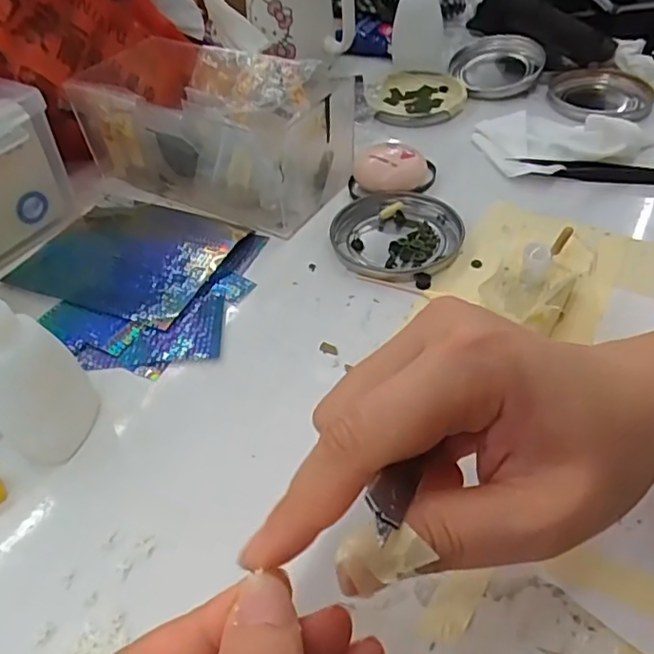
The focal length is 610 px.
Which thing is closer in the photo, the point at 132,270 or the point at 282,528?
the point at 282,528

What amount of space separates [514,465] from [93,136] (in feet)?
1.248

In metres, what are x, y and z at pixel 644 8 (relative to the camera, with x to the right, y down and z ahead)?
(0.267, -0.268, 0.510)

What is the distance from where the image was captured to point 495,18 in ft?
1.778

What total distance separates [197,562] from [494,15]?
519 millimetres

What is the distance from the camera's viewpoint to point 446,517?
0.504 ft

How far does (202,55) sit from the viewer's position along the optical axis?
1.397 feet

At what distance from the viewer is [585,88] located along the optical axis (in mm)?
506

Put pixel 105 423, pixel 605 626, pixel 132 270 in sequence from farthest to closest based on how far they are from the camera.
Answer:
pixel 132 270 → pixel 105 423 → pixel 605 626

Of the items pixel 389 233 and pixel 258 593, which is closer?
pixel 258 593

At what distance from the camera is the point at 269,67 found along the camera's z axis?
406 millimetres

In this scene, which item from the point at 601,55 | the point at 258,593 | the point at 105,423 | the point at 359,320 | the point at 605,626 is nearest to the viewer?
the point at 258,593

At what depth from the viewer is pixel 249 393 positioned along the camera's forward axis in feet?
0.985

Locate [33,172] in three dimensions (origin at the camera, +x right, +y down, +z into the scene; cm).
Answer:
(-18.3, -9.7, 37.9)

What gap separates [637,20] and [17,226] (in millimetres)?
510

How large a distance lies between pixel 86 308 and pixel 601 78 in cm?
44.8

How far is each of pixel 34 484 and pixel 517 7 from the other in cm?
52.1

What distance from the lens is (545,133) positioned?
1.438 feet

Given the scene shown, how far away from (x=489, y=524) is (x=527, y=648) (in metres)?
0.089

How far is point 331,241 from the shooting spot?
1.204 feet

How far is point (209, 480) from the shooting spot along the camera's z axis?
0.266m

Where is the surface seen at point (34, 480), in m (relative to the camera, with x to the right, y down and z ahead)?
(-0.131, 0.069, 0.271)

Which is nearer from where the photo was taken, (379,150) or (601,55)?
(379,150)
